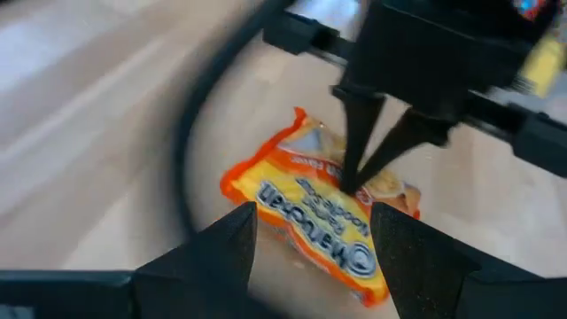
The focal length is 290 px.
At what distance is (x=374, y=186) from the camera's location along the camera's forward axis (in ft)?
0.786

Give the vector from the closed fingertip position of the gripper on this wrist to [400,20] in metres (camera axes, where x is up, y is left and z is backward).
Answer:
(0.080, -0.039, -0.012)

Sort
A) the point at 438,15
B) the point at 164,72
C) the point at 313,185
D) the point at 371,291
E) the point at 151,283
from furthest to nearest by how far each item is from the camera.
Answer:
the point at 164,72
the point at 313,185
the point at 371,291
the point at 438,15
the point at 151,283

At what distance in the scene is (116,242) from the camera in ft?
0.627

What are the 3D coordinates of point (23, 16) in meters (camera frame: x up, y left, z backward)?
(0.153, 0.275, -0.299)

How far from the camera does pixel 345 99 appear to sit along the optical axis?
19.2 centimetres

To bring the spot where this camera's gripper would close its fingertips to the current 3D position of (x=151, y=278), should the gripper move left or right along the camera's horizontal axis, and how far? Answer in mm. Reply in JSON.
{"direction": "left", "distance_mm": 29}

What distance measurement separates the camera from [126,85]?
273mm

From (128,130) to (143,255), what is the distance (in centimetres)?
11.2

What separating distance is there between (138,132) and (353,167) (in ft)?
0.598

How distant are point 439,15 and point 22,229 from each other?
26.7cm

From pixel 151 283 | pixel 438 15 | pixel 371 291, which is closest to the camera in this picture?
pixel 151 283

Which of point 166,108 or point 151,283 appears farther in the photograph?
point 166,108

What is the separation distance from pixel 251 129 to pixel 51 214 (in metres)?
0.163

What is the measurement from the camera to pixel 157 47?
31.3 centimetres

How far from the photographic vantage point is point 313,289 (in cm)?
20.0

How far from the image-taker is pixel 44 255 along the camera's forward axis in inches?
7.01

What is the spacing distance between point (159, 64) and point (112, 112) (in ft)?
0.256

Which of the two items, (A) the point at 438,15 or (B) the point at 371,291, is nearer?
(A) the point at 438,15

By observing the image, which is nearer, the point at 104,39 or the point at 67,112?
the point at 67,112

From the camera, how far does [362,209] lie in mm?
227

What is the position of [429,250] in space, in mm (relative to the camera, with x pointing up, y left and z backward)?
(-21, -35, -69)

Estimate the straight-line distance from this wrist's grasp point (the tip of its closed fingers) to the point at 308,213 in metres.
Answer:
0.109

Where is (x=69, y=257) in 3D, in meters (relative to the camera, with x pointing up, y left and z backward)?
(-0.060, 0.138, -0.180)

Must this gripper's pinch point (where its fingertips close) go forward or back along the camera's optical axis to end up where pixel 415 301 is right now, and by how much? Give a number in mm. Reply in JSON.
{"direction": "back", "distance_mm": 35}

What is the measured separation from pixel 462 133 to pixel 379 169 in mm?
188

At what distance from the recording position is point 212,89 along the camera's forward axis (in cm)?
29.3
